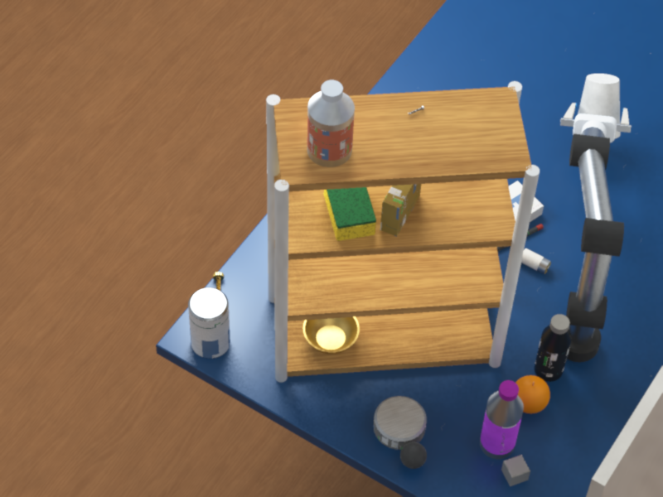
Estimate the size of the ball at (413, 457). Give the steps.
True size ≈ 4.1 cm
Endpoints: (413, 442), (413, 468)
Size in pixels = 468 - 442 = 26 px
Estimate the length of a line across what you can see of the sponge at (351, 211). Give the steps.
True size ≈ 6.5 cm
Endpoints: (330, 215), (372, 208)
Size in pixels = √((372 - 330)² + (215 - 208)²) = 43 px
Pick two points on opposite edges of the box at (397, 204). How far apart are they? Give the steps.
True size ≈ 8.2 cm
Endpoints: (383, 230), (409, 185)
Size in pixels = √((409 - 383)² + (230 - 185)²) = 52 px
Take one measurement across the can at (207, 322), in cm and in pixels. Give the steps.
True size ≈ 6.4 cm
Endpoints: (190, 324), (229, 321)
Size in pixels = √((229 - 190)² + (324 - 321)²) = 39 px
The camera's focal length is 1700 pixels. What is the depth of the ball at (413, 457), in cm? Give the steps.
Distance = focal length · true size / size in pixels = 1700 · 4.1 / 26 = 268.1 cm
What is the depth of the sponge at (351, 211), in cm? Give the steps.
Distance = focal length · true size / size in pixels = 1700 · 6.5 / 43 = 257.0 cm
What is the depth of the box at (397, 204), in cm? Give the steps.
Distance = focal length · true size / size in pixels = 1700 · 8.2 / 52 = 268.1 cm
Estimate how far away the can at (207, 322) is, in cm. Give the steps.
Distance = focal length · true size / size in pixels = 1700 · 6.4 / 39 = 279.0 cm
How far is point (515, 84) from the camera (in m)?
2.528
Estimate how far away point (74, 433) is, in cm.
350.1
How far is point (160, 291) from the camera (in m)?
3.711
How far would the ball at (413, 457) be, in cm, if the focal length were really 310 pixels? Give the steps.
Distance = focal length · true size / size in pixels = 310 · 4.1 / 26 = 48.9 cm
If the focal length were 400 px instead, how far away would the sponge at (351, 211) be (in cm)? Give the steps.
Distance = focal length · true size / size in pixels = 400 · 6.5 / 43 = 60.5 cm
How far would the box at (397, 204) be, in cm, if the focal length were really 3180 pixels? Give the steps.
Distance = focal length · true size / size in pixels = 3180 · 8.2 / 52 = 501.5 cm
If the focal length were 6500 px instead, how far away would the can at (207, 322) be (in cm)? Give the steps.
Distance = focal length · true size / size in pixels = 6500 · 6.4 / 39 = 1066.7 cm
